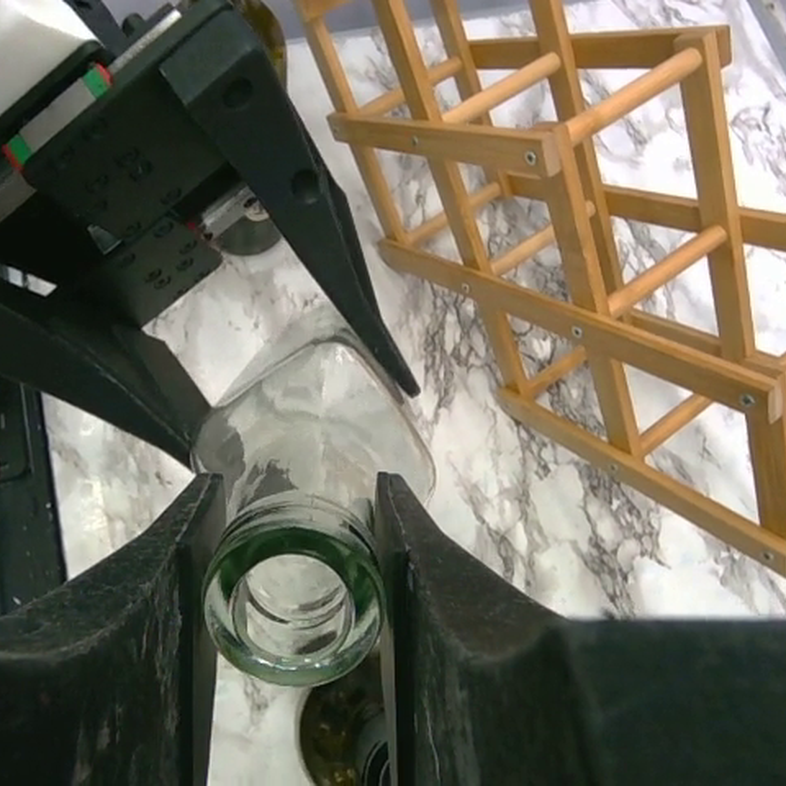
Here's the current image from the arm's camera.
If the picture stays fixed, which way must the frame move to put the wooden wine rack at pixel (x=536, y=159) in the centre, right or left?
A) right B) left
A)
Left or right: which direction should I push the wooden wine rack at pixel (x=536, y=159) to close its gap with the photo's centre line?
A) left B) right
A)
